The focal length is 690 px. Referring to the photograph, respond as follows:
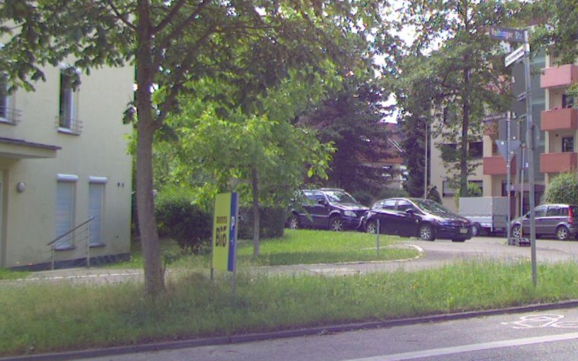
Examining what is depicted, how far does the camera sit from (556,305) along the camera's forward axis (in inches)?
373

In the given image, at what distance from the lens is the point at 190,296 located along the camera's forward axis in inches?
347

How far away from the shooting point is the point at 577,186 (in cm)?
3908

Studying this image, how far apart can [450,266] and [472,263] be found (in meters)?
0.48

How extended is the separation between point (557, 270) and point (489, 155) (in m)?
37.3

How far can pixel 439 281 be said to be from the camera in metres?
10.1

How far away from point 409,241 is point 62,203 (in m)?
10.3

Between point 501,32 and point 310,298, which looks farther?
point 501,32

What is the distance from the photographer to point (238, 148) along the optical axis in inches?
581

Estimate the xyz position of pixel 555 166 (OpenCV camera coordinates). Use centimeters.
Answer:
(1702, -91, 4245)

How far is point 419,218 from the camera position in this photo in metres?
22.4

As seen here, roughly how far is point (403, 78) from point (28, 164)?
19.3 metres

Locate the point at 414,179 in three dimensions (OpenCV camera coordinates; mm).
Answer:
(10882, -66, 58931)

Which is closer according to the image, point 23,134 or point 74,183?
point 23,134

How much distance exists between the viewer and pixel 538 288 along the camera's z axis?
32.9 ft

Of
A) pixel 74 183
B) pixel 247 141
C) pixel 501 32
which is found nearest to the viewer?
pixel 501 32

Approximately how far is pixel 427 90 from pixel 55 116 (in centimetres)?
2271

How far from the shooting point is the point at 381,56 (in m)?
43.3

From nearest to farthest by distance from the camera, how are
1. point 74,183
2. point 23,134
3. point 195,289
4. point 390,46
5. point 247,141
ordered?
point 195,289 → point 247,141 → point 23,134 → point 74,183 → point 390,46

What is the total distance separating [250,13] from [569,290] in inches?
243

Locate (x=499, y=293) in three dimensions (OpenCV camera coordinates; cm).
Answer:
(305, 158, 970)

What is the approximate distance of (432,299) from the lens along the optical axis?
9264 mm

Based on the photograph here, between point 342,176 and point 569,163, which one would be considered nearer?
point 569,163
